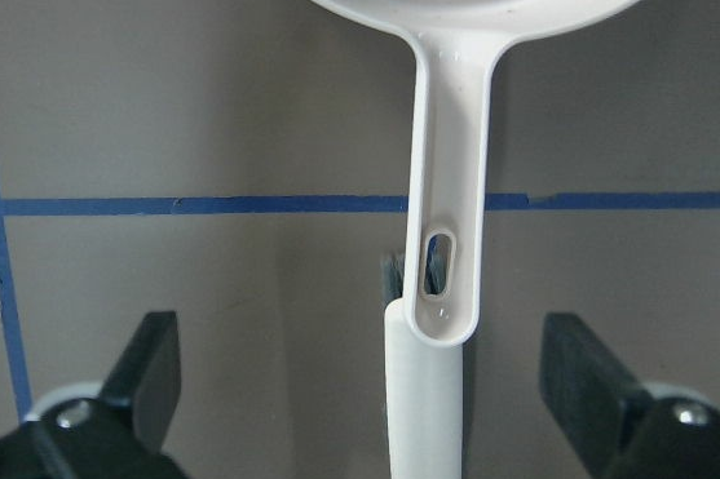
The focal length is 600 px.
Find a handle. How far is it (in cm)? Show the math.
Location: (423, 372)
Edge pixels: (387, 397), (462, 397)
Apparent span = 462 - 387 = 75 px
Real span ≈ 3.9 cm
Depth = focal length * real span / apparent span = 600 * 3.9 / 75 = 31.2 cm
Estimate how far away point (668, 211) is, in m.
0.345
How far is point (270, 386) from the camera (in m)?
0.362
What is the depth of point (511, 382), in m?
0.364
